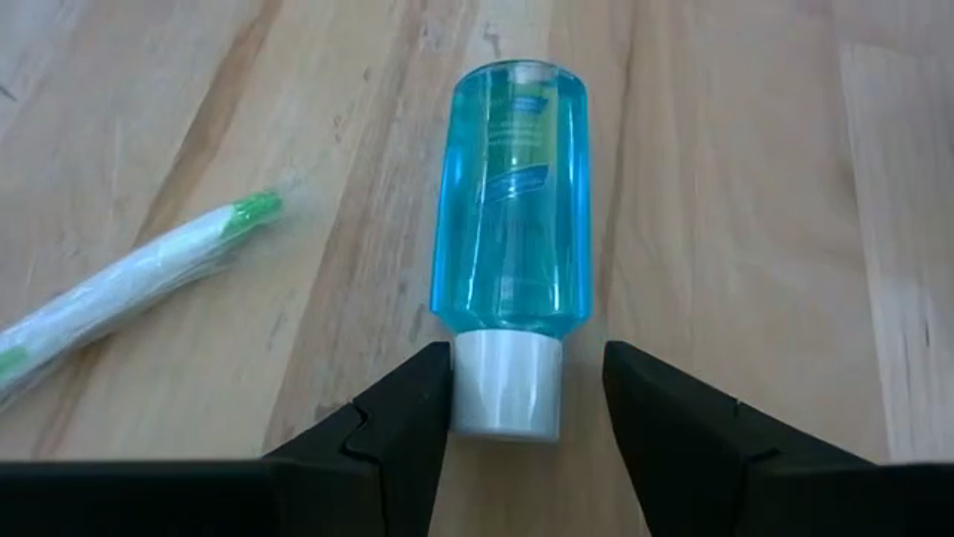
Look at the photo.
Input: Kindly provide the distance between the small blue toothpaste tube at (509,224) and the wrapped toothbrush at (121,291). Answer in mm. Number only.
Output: 92
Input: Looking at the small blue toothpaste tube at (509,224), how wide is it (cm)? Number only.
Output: 3.4
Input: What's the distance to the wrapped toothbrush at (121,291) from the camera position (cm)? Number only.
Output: 11.2
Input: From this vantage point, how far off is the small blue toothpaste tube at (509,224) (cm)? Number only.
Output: 10.4
